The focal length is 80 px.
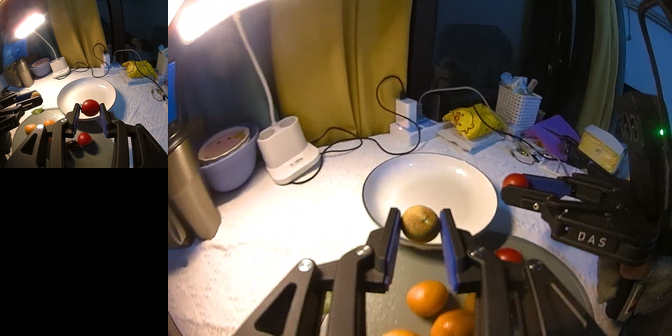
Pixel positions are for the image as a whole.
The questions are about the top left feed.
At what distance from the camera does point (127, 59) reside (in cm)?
31.1

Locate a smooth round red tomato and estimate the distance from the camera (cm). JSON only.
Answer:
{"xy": [90, 107], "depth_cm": 11.0}

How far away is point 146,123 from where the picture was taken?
13.8 cm

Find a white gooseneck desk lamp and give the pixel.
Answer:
[29, 25]

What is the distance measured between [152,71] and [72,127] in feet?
1.095

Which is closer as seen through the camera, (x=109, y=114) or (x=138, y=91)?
(x=109, y=114)

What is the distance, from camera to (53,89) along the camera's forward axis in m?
0.334

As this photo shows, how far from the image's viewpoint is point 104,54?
13.65 inches

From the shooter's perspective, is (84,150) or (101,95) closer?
(84,150)

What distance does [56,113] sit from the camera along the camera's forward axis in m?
0.225

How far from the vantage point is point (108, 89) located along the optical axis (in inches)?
9.85

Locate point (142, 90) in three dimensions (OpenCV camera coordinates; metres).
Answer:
(0.211, 0.023, 0.230)

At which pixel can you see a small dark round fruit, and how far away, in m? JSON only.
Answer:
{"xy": [71, 145], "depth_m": 0.125}

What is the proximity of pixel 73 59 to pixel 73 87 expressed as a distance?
20.8 centimetres

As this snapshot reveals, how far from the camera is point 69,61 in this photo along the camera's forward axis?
447 mm

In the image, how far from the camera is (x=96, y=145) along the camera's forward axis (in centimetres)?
13.4

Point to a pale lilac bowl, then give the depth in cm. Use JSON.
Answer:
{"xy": [40, 69], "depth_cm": 39.4}

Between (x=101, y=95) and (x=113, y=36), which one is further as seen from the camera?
(x=113, y=36)

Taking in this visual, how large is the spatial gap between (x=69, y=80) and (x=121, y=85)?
0.226 m

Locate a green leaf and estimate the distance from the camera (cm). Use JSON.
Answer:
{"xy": [37, 111], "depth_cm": 23.8}

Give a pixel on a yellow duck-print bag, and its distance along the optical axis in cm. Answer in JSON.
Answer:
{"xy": [140, 68], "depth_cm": 23.8}

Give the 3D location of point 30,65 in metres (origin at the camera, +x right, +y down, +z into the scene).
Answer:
(-0.351, -0.119, 0.421)

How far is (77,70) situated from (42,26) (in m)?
0.323
